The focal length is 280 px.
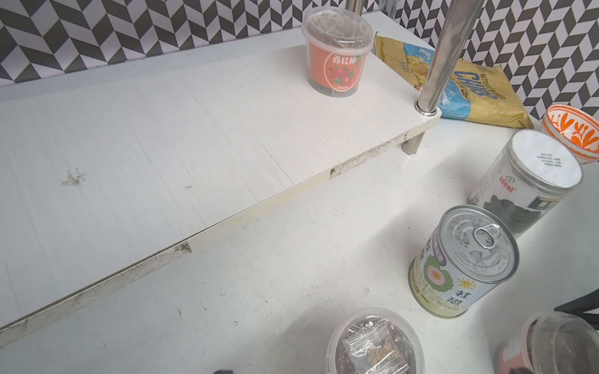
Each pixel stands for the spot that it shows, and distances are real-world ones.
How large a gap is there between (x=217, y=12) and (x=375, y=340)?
53.0 cm

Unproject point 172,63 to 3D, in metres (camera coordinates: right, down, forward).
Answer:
(-0.184, -0.172, 0.499)

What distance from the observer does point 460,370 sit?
22.3 cm

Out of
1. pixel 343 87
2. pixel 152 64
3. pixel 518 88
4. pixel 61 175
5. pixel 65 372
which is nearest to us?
pixel 65 372

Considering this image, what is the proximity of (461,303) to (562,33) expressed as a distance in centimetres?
55.3

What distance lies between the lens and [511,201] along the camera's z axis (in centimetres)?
27.5

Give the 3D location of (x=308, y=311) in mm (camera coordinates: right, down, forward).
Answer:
(10, 110, 259)

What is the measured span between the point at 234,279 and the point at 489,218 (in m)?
0.245

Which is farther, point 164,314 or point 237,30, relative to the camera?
point 237,30

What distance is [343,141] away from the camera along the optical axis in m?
0.314

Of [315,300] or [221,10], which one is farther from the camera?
[221,10]

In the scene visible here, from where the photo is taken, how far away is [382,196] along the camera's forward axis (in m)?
0.348

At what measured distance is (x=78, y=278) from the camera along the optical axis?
0.214 meters

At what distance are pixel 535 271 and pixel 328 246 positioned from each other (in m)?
0.251

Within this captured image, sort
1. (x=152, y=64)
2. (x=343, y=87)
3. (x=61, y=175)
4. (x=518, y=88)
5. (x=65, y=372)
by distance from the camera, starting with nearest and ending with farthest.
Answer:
(x=65, y=372)
(x=61, y=175)
(x=343, y=87)
(x=152, y=64)
(x=518, y=88)

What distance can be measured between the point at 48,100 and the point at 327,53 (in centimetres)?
26.9

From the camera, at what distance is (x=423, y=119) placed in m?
0.346

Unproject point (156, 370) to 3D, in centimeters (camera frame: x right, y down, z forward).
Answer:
(-10.8, 13.4, 23.3)

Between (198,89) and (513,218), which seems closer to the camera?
(513,218)

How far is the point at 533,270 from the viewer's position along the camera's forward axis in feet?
0.934

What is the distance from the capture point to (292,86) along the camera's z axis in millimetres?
373

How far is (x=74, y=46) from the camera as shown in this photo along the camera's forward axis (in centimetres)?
45.6

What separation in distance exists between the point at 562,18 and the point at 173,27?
662 millimetres
